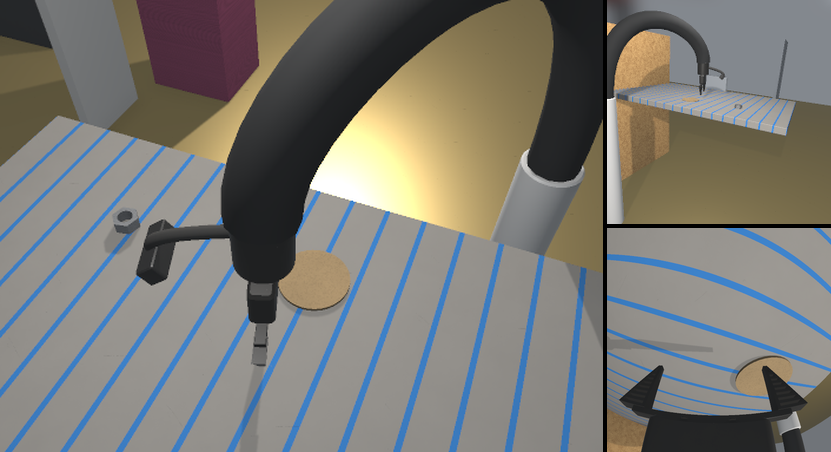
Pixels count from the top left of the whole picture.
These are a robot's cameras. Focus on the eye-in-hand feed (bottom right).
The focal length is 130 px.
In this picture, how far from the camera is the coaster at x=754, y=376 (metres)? The coaster at x=754, y=376 sits about 0.175 m away.
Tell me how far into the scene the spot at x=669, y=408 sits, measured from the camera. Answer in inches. It's about 9.9 in away.
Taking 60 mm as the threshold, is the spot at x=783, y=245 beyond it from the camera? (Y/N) Y.
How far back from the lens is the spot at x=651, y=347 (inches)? Somewhere near 6.1 in.
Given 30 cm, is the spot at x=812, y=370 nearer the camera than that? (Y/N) Y.
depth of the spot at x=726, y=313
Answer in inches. The spot at x=726, y=313 sits about 5.0 in away.
